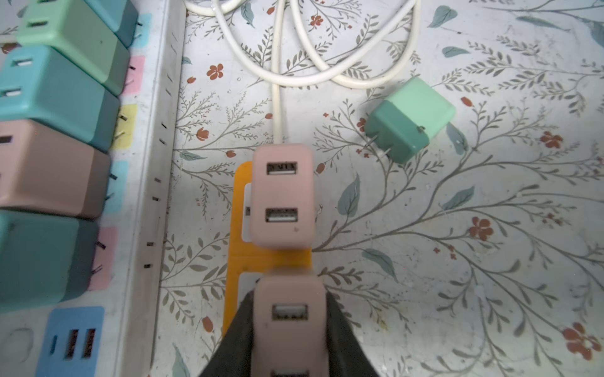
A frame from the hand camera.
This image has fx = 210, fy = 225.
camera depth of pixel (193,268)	15.3 centimeters
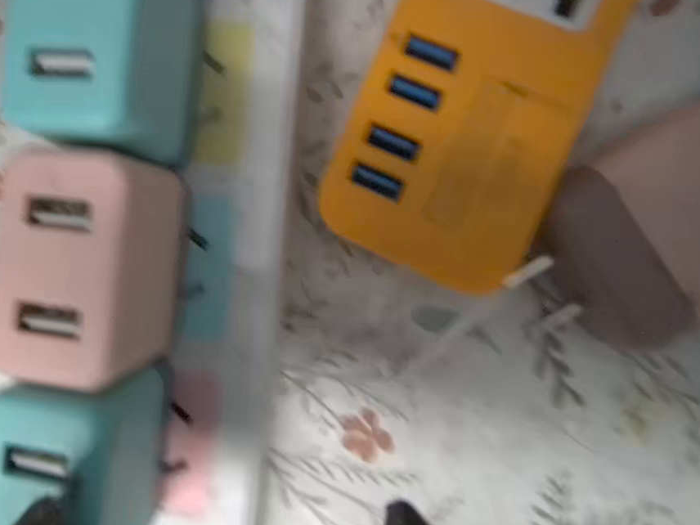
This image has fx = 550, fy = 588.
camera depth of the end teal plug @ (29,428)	9.2 centimeters
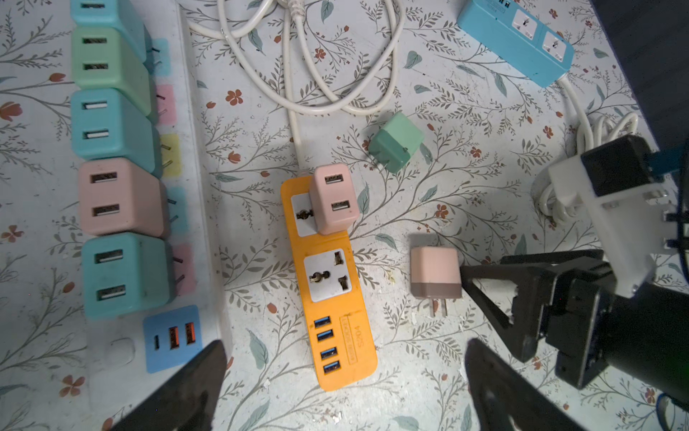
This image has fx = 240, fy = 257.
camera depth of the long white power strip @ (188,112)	20.0 centimeters
